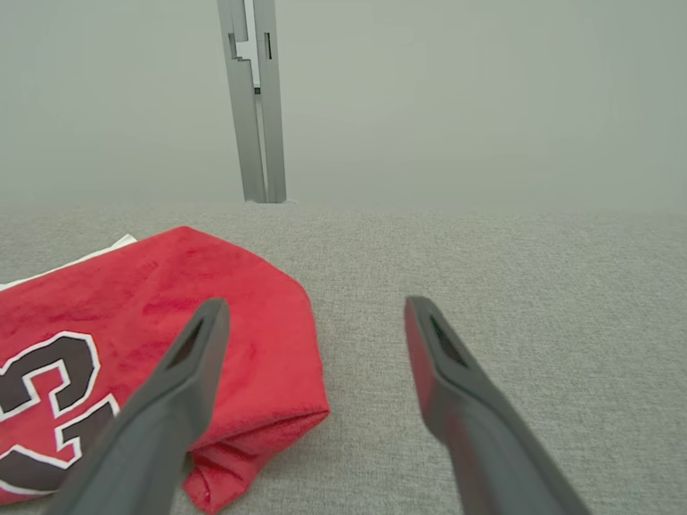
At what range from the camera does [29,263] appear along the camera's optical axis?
33.3 cm

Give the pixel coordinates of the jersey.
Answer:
(175, 314)

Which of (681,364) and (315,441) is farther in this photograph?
(681,364)

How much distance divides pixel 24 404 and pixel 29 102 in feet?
2.384

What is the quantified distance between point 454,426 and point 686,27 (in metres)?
0.779

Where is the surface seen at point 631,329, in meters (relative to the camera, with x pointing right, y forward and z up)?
(0.176, 0.283, -0.044)

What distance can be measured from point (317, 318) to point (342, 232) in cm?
12.8

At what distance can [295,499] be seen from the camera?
181 mm

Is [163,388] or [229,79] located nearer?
[163,388]

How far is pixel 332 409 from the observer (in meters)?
0.221

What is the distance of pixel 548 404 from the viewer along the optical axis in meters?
0.229

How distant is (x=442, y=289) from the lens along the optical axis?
31.1cm

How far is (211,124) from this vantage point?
2.355 ft

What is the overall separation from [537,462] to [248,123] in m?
0.720

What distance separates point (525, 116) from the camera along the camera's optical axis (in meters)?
0.693

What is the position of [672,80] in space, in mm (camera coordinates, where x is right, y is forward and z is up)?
(463, 661, 249)

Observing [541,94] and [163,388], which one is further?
[541,94]

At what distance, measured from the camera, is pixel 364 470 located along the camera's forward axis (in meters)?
0.194

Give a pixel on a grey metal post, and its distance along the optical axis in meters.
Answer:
[243,80], 0.684 meters
